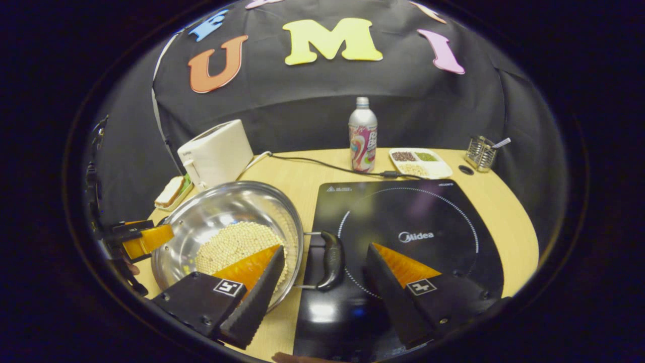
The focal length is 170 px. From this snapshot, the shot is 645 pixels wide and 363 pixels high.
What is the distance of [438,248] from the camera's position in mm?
150

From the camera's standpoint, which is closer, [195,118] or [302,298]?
[302,298]

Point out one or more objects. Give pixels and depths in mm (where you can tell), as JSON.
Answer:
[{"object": "wire holder", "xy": [481, 151]}, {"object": "bottle", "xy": [363, 133], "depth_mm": 331}, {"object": "pot", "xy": [221, 206], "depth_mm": 251}, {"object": "power cable", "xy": [322, 164]}, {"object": "black induction cooktop", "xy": [418, 222], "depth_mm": 192}]

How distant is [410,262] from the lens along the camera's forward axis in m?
0.10

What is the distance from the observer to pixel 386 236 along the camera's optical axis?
7.31 inches

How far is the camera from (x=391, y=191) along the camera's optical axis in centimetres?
25.4

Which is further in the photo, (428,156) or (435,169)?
(428,156)

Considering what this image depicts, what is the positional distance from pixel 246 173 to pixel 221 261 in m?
0.34

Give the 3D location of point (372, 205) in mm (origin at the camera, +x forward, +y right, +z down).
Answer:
(234, 72, 36)

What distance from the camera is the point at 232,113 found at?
527 mm

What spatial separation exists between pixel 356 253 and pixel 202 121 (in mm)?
813

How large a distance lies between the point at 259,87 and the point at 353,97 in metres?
0.36

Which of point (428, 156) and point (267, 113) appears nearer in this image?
point (428, 156)

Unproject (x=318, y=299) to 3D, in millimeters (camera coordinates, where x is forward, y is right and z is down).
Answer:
(128, -5, 135)

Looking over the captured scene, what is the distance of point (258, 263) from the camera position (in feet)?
0.34

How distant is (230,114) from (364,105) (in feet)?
1.80

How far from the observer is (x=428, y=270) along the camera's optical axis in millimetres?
80

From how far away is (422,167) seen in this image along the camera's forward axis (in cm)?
36.1
